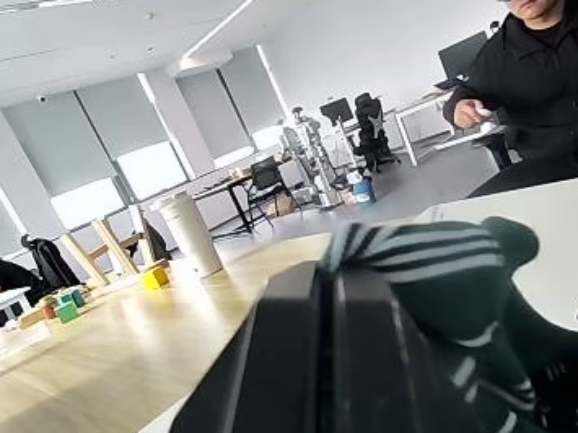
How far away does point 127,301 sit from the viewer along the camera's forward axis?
1.09 m

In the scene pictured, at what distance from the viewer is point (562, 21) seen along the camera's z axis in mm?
1204

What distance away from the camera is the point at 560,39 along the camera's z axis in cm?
120.9

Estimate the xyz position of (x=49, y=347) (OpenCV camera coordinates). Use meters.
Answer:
(-0.456, 0.251, 0.960)

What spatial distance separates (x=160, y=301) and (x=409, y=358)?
0.95m

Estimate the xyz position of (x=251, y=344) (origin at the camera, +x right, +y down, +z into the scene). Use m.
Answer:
(-0.005, 0.018, 0.070)

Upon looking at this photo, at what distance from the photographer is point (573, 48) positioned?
46.87 inches

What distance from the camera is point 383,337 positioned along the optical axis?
0.07m

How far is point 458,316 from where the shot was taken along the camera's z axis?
0.11 m

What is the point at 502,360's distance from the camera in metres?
0.11

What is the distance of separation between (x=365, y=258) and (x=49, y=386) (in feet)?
2.56

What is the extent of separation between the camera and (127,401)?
1.893ft

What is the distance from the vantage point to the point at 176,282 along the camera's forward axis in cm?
108.2

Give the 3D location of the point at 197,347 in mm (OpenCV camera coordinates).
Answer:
(-121, 175, 660)
